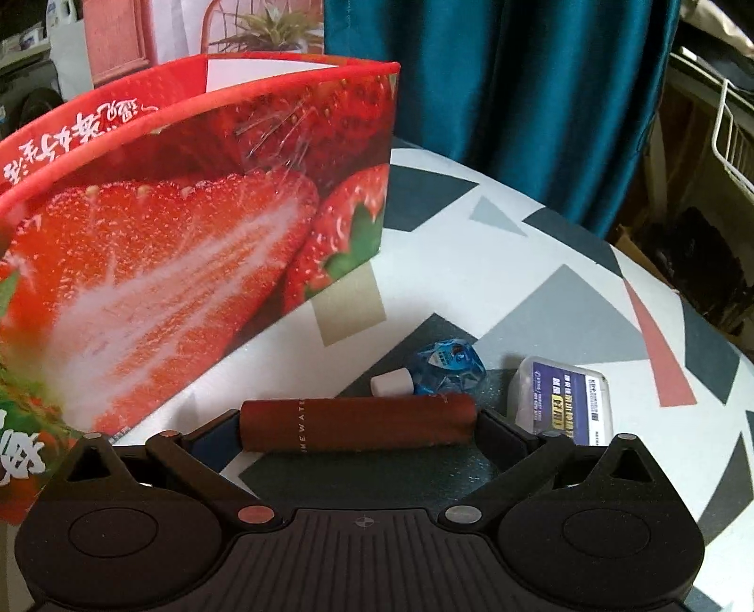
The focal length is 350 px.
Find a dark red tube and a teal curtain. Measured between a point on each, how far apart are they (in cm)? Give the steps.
Dark red tube: at (357, 421), depth ≈ 12.0 cm
Teal curtain: at (495, 94), depth ≈ 33.2 cm
Difference in the image plane ≈ 35.3 cm
Depth difference = 33.2 − 12.0 = 21.2 cm
Distance = √(difference in the image plane² + depth difference²) = √(35.3² + 21.2²) = 41.2 cm
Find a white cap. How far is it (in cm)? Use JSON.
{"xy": [392, 383], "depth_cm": 16.5}
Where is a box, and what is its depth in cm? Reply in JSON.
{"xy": [165, 263], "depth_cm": 12.0}
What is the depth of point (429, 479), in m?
0.149
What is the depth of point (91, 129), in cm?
19.9
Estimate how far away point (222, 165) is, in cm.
11.4
